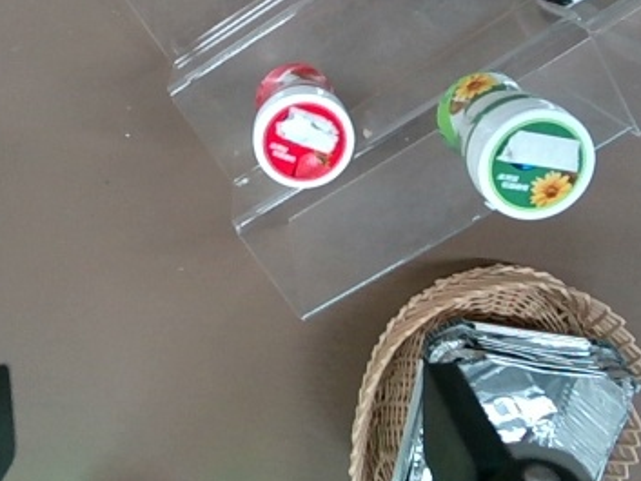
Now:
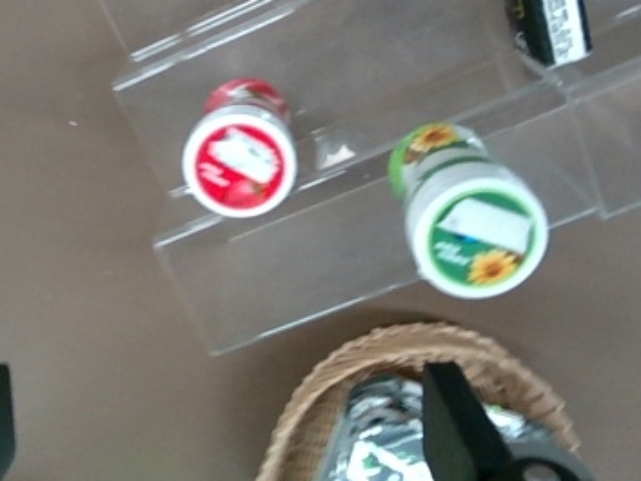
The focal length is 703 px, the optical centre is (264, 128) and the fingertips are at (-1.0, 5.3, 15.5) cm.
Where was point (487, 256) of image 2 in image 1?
[545, 180]
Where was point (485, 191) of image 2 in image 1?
[534, 122]
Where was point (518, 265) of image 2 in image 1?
[573, 184]
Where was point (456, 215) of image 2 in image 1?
[511, 148]
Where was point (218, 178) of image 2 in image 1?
[287, 155]
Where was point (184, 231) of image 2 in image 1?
[260, 209]
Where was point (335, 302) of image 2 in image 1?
[406, 252]
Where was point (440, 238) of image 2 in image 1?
[501, 170]
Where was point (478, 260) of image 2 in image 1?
[537, 184]
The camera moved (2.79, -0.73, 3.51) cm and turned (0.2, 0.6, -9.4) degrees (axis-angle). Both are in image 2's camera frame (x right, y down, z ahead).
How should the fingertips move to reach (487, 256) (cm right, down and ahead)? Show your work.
Same point in image 1: (545, 180)
Lens distortion: small
Corrected for the turn = (545, 180) rotated by (-0.2, -0.6, 9.4) degrees = (524, 227)
Parallax in x = 524 - 487 = 37 px
Pixels from centre = 524 - 264 = 260 px
Depth = (focal length × move right - pixels from centre × move ahead) / parallax = (703 × 2.79 - 260 × 3.51) / 37 = (1961.37 - 912.6) / 37 = 1048.77 / 37 = 28.3 cm
Right of the camera = (x - centre x) × depth / focal length = (487 - 264) × 28.3 / 703 = 9.0 cm
Down from the camera = (y - centre y) × depth / focal length = (256 - 128) × 28.3 / 703 = 5.2 cm
From the fingertips = (right, down, depth) - fingertips = (9.0, 5.2, 28.3) - (-1.0, 5.3, 15.5) = (10.0, -0.1, 12.8) cm
Is that point where the fingertips would close? no
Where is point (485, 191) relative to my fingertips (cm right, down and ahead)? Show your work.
Same point in image 1: (534, 122)
Lens distortion: small
Corrected for the turn = (534, 122) rotated by (-0.2, -0.6, 9.4) degrees = (523, 168)
Parallax in x = 523 - 485 = 38 px
Pixels from centre = 523 - 264 = 259 px
Depth = (focal length × move right - pixels from centre × move ahead) / parallax = (703 × 2.79 - 259 × 3.51) / 38 = (1961.37 - 909.09) / 38 = 1052.28 / 38 = 27.7 cm
Right of the camera = (x - centre x) × depth / focal length = (485 - 264) × 27.7 / 703 = 8.7 cm
Down from the camera = (y - centre y) × depth / focal length = (191 - 128) × 27.7 / 703 = 2.5 cm
From the fingertips = (right, down, depth) - fingertips = (8.7, 2.5, 27.7) - (-1.0, 5.3, 15.5) = (9.7, -2.8, 12.2) cm
Is that point where the fingertips would close? no
